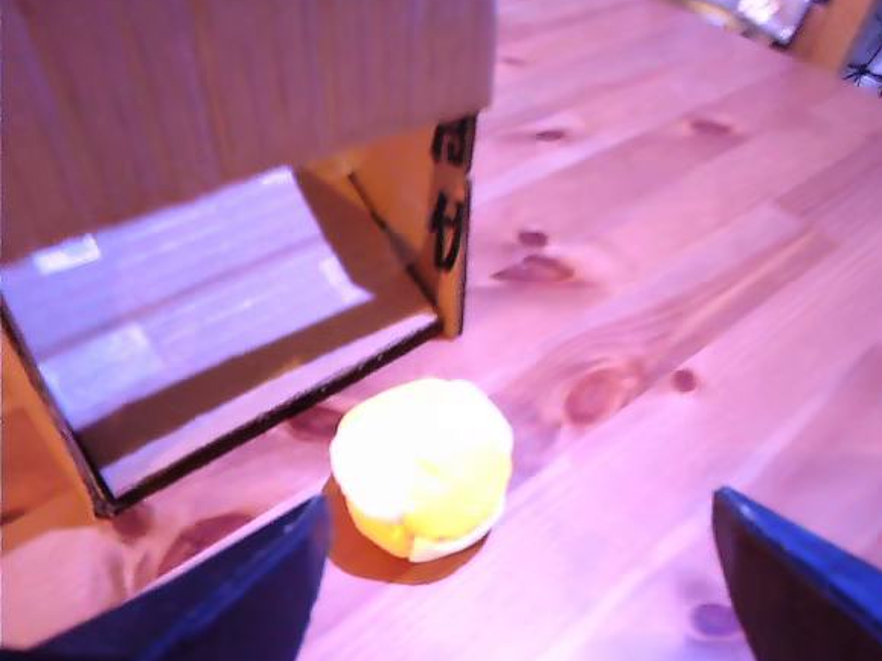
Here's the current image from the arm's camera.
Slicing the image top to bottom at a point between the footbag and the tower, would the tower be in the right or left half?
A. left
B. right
A.

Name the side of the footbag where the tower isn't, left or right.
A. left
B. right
B.

